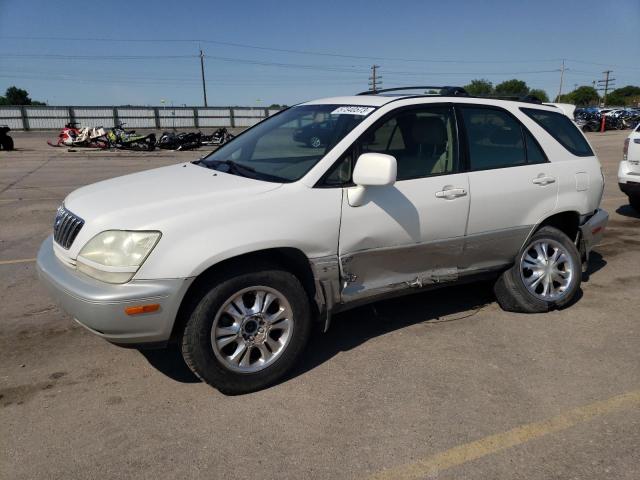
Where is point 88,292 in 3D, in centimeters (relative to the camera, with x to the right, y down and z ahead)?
(-125, 28, 293)

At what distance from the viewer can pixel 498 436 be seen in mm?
2881

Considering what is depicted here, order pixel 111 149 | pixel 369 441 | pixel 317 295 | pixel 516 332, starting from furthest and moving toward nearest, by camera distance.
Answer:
pixel 111 149
pixel 516 332
pixel 317 295
pixel 369 441

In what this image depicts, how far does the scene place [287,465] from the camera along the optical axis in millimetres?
2662

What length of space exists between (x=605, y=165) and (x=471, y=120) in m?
14.4

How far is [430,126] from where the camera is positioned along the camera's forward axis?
4008 mm

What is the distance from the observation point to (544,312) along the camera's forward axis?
4.57m

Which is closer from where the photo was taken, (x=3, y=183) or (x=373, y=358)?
(x=373, y=358)

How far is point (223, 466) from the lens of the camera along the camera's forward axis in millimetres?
2650

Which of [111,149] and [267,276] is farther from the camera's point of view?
[111,149]

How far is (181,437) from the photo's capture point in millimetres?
2879

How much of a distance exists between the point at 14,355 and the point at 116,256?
147 centimetres

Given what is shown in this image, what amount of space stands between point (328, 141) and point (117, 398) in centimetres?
209

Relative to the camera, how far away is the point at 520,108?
4527mm

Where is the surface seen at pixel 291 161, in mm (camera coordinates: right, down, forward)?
(-197, -542, 3738)

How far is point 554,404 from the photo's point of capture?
3.18m

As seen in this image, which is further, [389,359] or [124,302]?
[389,359]

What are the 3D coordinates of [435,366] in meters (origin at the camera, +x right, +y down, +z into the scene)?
(0.78, 0.85, 3.65)

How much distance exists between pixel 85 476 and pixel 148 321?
0.80m

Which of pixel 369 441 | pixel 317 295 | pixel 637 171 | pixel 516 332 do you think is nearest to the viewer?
pixel 369 441

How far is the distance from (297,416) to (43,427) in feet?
4.56

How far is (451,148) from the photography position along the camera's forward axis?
158 inches

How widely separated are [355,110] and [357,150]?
16.6 inches
